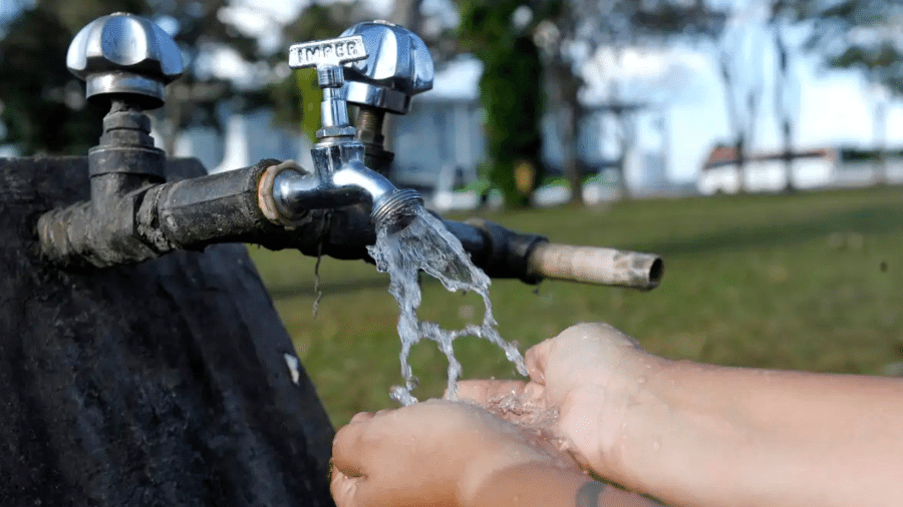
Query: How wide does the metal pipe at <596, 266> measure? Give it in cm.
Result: 2.2 centimetres
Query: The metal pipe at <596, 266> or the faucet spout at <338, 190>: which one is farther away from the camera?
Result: the metal pipe
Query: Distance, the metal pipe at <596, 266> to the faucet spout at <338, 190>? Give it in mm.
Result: 209 millimetres
